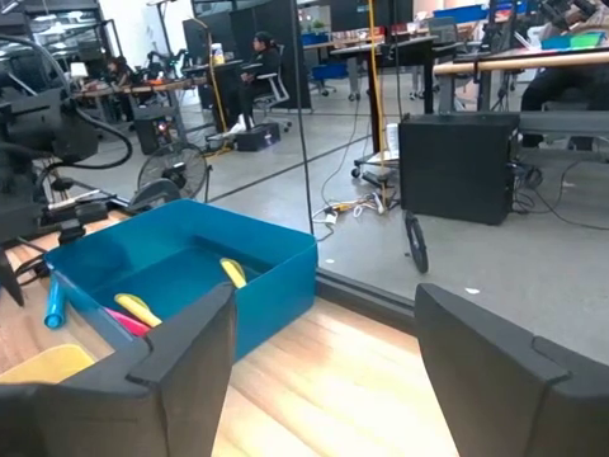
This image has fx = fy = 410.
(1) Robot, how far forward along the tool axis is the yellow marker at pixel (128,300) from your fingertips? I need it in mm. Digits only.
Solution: 282
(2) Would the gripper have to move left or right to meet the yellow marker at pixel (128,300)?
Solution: left
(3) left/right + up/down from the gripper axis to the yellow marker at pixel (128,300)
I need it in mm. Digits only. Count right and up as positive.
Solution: (-179, -162)
